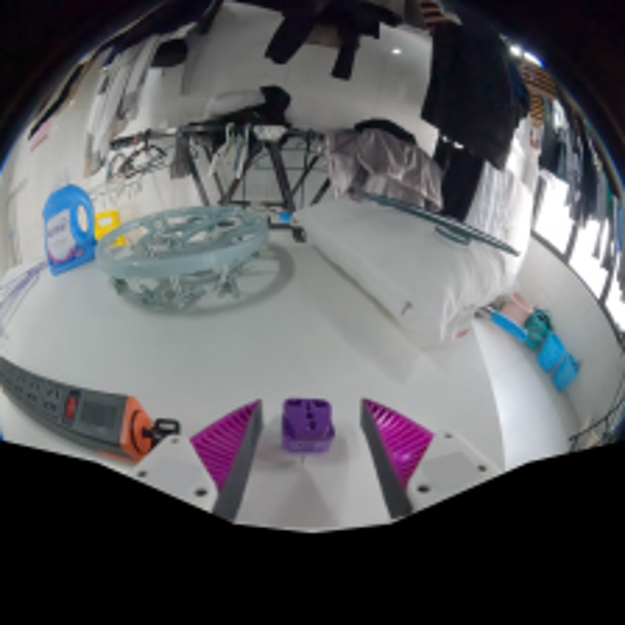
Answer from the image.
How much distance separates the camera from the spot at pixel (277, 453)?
I'd say 17.6 cm.
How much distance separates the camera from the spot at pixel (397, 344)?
I'd say 31.4 cm.
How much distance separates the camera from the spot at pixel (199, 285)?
I'd say 32.6 cm.
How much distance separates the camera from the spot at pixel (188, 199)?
I'd say 126.6 cm.
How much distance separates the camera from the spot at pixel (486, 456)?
I'd say 18.1 cm.
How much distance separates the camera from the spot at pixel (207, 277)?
I'd say 33.5 cm.
